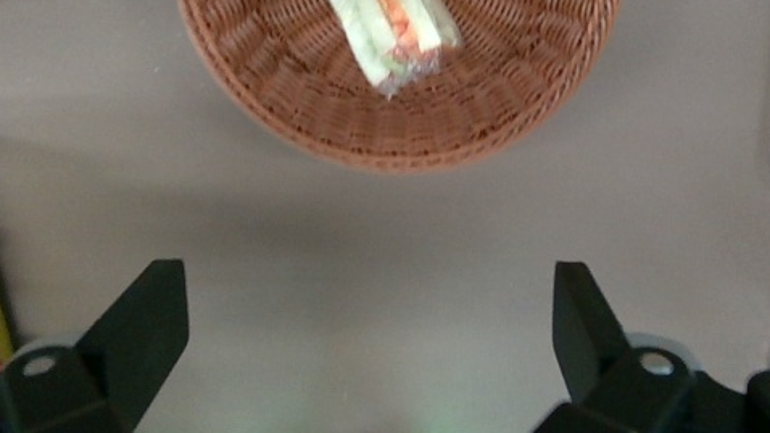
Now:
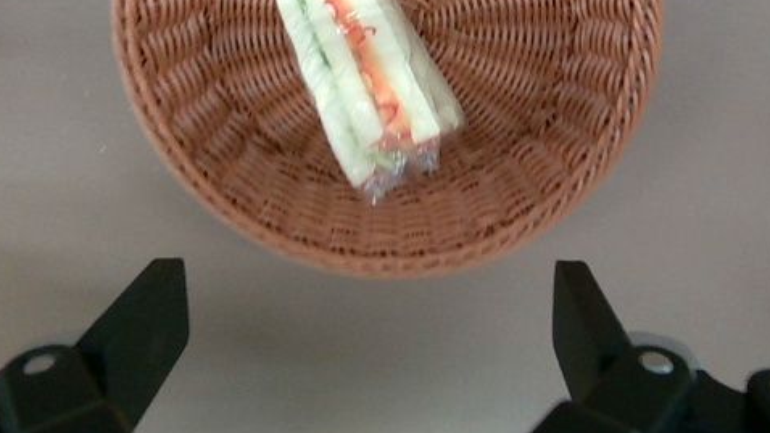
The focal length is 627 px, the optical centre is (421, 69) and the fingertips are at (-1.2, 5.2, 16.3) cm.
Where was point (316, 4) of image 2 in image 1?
out of view
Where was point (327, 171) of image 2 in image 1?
[346, 87]
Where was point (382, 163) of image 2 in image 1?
[395, 67]
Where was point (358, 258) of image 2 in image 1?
[373, 156]
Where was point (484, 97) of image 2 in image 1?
[478, 24]
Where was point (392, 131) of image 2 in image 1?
[403, 42]
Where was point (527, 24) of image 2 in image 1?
out of view
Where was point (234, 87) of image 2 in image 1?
[268, 15]
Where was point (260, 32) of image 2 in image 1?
out of view
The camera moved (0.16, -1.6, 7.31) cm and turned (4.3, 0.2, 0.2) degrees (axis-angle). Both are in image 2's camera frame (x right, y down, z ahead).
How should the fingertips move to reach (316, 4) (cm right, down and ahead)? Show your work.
Same point in image 1: out of view, so can't triangulate
Depth by eye: about 31.4 cm
Right of the camera = (x - centre x) * depth / focal length = (316 - 421) * 31.4 / 627 = -5.3 cm
Down from the camera = (y - centre y) * depth / focal length = (4 - 69) * 31.4 / 627 = -3.3 cm
From the fingertips = (right, down, depth) - fingertips = (-5.3, -3.3, 31.4) - (-1.2, 5.2, 16.3) = (-4.1, -8.5, 15.1) cm
Would closing now pinch that exact spot? no
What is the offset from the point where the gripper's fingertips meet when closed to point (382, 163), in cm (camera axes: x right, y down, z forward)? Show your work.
Same point in image 1: (395, 67)
Lens distortion: small
Without the rotation = (395, 67) rotated by (-4.3, -0.2, -0.2) degrees = (393, 114)
Disparity in y = 114 - 163 = -49 px
Pixels from centre = 114 - 69 = 45 px
Depth = (focal length * move down - pixels from centre * move ahead) / disparity = (627 * (-1.6) - 45 * 7.31) / (-49) = (-1003.2 - 328.95) / (-49) = -1332.15 / (-49) = 27.2 cm
Right of the camera = (x - centre x) * depth / focal length = (382 - 421) * 27.2 / 627 = -1.7 cm
Down from the camera = (y - centre y) * depth / focal length = (163 - 69) * 27.2 / 627 = 4.1 cm
From the fingertips = (right, down, depth) - fingertips = (-1.7, 4.1, 27.2) - (-1.2, 5.2, 16.3) = (-0.5, -1.1, 10.9) cm
Would closing now pinch that exact spot? no
